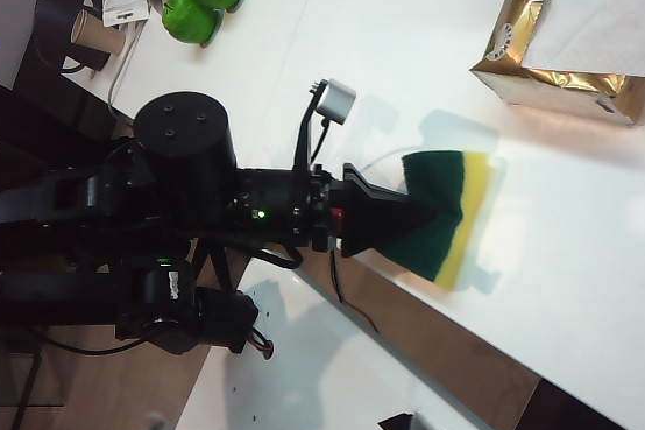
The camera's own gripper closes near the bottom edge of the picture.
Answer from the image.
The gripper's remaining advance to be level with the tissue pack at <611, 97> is 9 inches.
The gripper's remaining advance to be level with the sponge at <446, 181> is 12 inches.
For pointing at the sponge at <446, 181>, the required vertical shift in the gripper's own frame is down.
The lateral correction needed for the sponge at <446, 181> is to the right.
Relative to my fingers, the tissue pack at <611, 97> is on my right.
